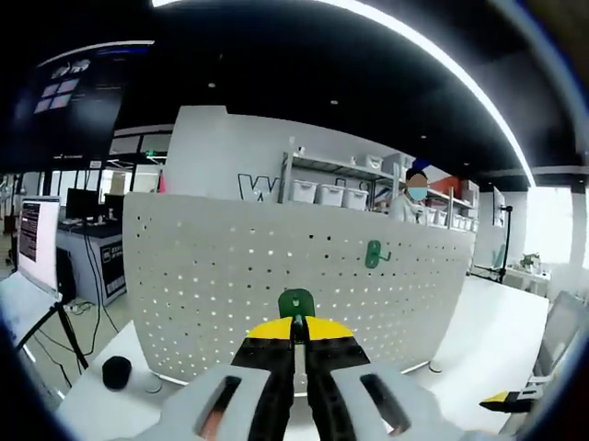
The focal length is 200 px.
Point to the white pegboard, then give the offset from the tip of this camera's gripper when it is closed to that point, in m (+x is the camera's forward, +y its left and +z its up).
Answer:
(230, 276), offset (0.125, 0.087, -0.017)

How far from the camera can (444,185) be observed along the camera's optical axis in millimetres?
3235

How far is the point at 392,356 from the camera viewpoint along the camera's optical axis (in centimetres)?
31.6

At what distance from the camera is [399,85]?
163.1 cm

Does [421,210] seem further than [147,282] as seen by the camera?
Yes

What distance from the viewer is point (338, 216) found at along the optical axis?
26.7 cm

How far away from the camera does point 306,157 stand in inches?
87.23

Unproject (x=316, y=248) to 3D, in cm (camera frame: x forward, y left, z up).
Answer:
(26.6, -2.7, -3.0)

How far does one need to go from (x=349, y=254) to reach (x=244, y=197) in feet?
8.304

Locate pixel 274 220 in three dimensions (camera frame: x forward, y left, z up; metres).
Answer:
(0.254, 0.028, 0.008)

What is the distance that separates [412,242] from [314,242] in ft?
0.591

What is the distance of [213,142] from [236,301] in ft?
9.092

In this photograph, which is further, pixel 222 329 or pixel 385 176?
pixel 385 176

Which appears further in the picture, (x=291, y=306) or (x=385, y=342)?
(x=385, y=342)

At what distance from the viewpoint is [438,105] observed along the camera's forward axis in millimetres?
1702

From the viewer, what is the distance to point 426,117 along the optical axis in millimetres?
2023

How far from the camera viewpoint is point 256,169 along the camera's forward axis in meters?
2.632

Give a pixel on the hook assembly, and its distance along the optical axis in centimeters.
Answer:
(297, 304), 12.9 centimeters

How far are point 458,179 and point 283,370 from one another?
16.838 ft
